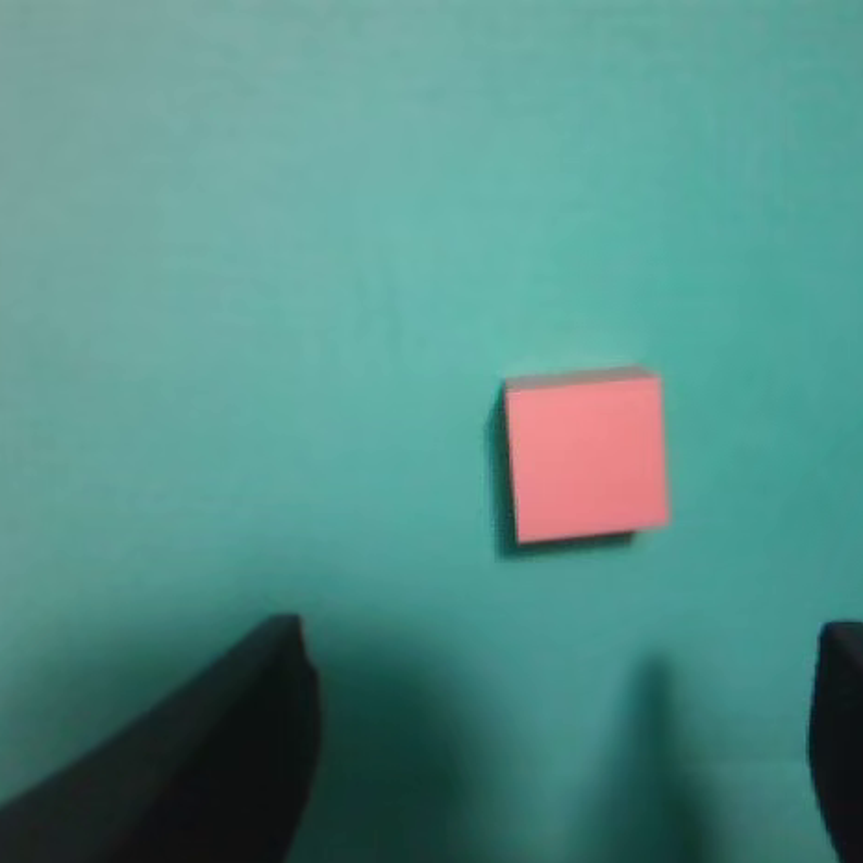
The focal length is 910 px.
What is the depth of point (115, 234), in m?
0.197
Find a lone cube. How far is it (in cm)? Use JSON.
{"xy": [587, 456], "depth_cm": 18.4}
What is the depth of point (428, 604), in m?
0.211
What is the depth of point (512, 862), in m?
0.220
